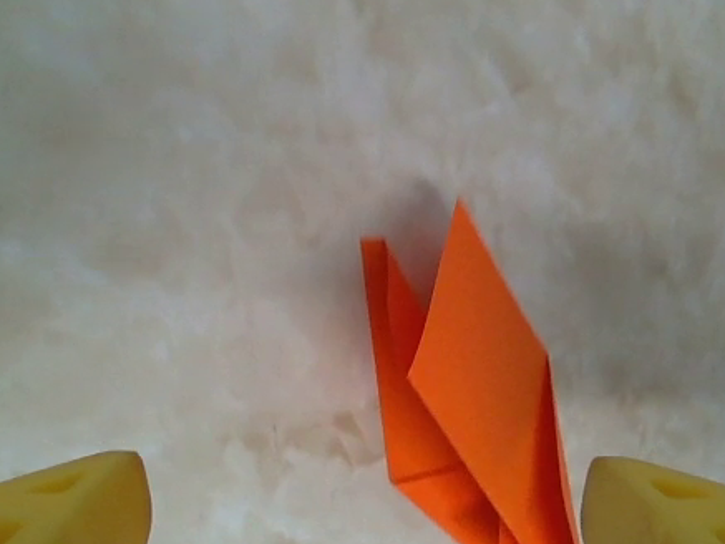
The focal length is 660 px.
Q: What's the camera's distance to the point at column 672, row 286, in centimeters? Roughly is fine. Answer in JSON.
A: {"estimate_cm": 39}
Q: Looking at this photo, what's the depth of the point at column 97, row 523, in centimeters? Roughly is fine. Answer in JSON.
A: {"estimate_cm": 8}
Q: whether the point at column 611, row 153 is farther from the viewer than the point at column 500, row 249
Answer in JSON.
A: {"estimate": true}
